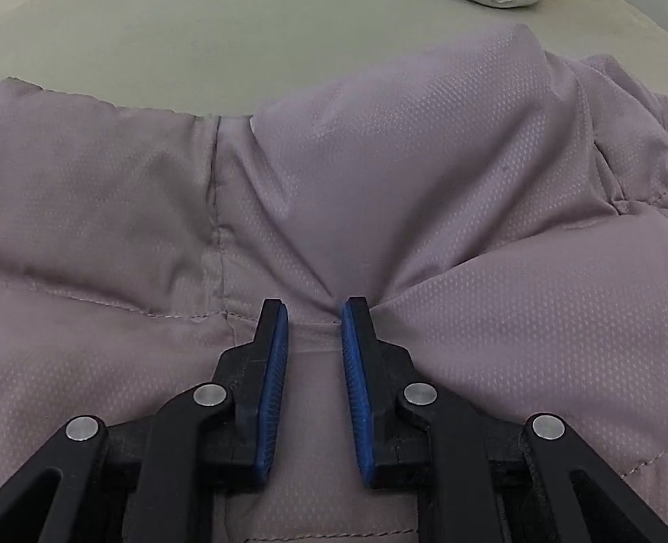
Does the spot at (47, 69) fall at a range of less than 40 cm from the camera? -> yes
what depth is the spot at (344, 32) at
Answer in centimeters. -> approx. 32.4 cm
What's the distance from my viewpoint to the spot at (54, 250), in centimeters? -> approx. 11.8 cm
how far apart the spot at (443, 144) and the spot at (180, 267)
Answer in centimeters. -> approx. 9.5 cm
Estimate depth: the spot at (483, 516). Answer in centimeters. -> approx. 5.3 cm
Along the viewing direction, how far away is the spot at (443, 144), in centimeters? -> approx. 12.0 cm
